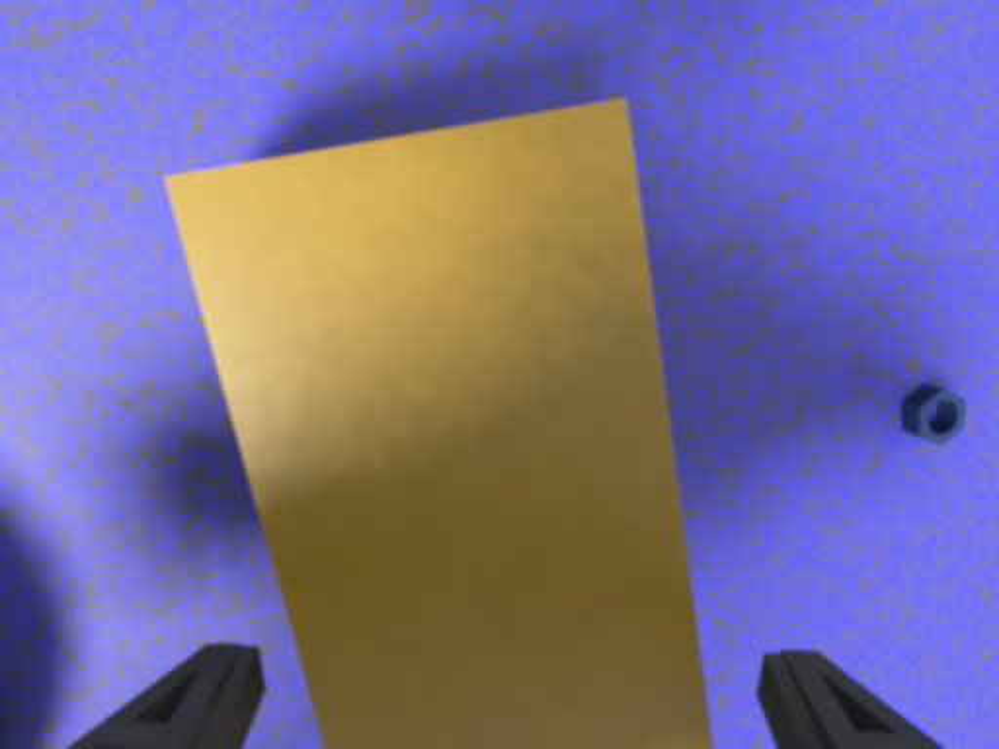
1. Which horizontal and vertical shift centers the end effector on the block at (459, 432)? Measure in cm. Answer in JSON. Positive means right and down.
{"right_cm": -0.6, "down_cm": -3.4}
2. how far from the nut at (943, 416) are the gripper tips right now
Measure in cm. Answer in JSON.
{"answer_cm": 9.9}
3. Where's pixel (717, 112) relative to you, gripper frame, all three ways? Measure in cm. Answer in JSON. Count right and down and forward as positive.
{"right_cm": 3.3, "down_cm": -6.3, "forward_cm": 5.6}
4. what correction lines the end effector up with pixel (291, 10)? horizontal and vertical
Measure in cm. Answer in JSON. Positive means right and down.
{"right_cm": -3.1, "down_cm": -7.7}
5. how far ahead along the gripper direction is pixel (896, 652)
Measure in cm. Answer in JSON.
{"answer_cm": 4.6}
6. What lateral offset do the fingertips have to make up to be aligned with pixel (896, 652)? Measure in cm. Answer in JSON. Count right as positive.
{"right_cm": 7.9}
